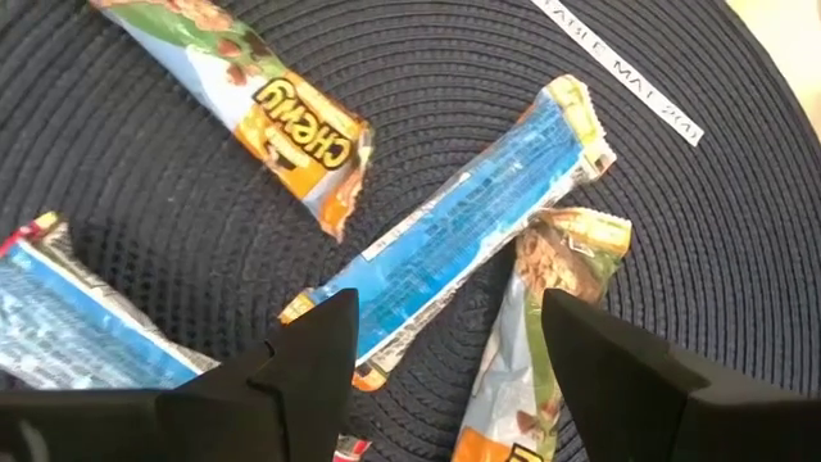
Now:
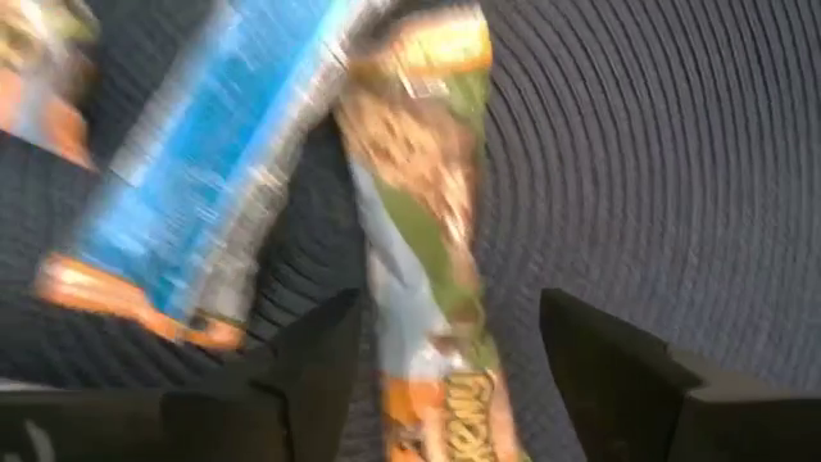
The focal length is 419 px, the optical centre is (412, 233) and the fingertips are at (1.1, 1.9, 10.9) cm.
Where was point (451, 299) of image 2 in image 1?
[546, 394]
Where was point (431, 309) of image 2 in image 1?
[527, 394]
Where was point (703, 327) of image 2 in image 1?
out of view
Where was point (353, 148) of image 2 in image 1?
[520, 266]
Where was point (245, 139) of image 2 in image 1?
[455, 255]
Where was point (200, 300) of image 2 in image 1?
[374, 356]
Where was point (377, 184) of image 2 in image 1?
[526, 292]
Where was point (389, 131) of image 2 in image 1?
[548, 265]
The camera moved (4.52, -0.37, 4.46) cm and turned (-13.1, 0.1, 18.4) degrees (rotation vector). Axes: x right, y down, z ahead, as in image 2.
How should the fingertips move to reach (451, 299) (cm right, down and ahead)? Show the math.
Same point in image 1: (546, 394)
Lens distortion: small
With the camera's turn undone = (546, 394) rotated by (13.1, -0.1, -18.4) degrees = (566, 246)
Parallax in x = 566 - 451 = 115 px
Pixels from centre = 566 - 412 = 154 px
Depth = (focal length · move right - pixels from centre · move ahead) / parallax = (419 · 4.52 - 154 · 4.46) / 115 = (1893.88 - 686.84) / 115 = 1207.04 / 115 = 10.5 cm
Right of the camera = (x - centre x) · depth / focal length = (451 - 412) · 10.5 / 419 = 1.0 cm
Down from the camera = (y - centre y) · depth / focal length = (299 - 233) · 10.5 / 419 = 1.7 cm
From the fingertips = (right, down, depth) - fingertips = (1.0, 1.7, 10.5) - (1.1, 1.9, 10.9) = (-0.1, -0.2, -0.4) cm
Would closing now pinch that exact spot? yes
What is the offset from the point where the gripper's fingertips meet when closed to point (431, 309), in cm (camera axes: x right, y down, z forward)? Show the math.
Same point in image 1: (527, 394)
Lens distortion: small
With the camera's turn undone = (527, 394) rotated by (13.1, -0.1, -18.4) degrees = (549, 251)
Parallax in x = 549 - 431 = 118 px
Pixels from centre = 549 - 412 = 137 px
Depth = (focal length · move right - pixels from centre · move ahead) / parallax = (419 · 4.52 - 137 · 4.46) / 118 = (1893.88 - 611.02) / 118 = 1282.86 / 118 = 10.9 cm
Right of the camera = (x - centre x) · depth / focal length = (431 - 412) · 10.9 / 419 = 0.5 cm
Down from the camera = (y - centre y) · depth / focal length = (309 - 233) · 10.9 / 419 = 2.0 cm
From the fingertips = (right, down, depth) - fingertips = (0.5, 2.0, 10.9) - (1.1, 1.9, 10.9) = (-0.6, 0.1, 0.0) cm
Would closing now pinch that exact spot? yes
